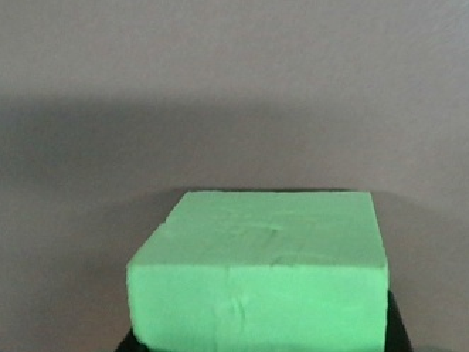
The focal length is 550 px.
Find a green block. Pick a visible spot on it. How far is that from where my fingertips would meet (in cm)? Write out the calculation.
Where the fingertips would meet: at (273, 312), depth ≈ 16.4 cm
Green block: at (257, 288), depth ≈ 11.6 cm
Forward = object depth - fingertip depth = 11.6 - 16.4 = -4.8 cm
Right of the fingertips ≈ 0.0 cm
Down from the fingertips ≈ -2.3 cm
Straight-line distance = √(forward² + right² + down²) = √((-4.8)² + 0.0² + (-2.3)²) = 5.3 cm
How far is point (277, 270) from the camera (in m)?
0.115
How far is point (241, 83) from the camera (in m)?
0.188
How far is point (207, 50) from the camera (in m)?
0.188
